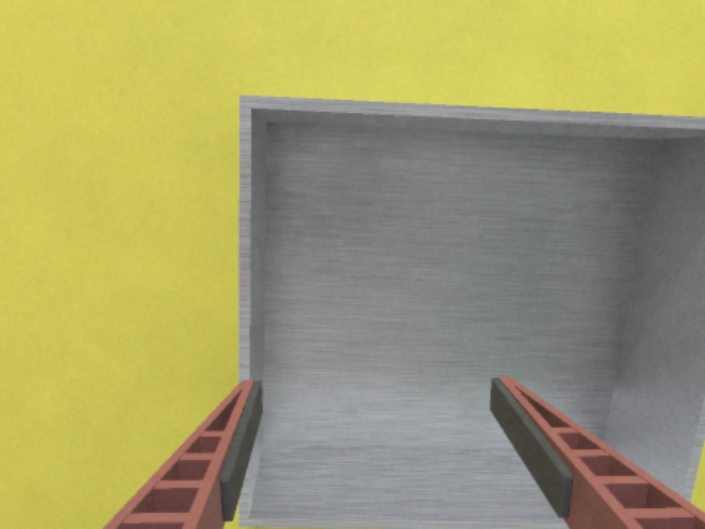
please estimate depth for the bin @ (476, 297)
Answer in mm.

214 millimetres

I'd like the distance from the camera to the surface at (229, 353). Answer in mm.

214 millimetres

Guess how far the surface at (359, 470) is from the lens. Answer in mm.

207 millimetres

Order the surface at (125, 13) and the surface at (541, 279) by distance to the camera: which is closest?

the surface at (125, 13)

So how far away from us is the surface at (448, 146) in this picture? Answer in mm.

199 millimetres

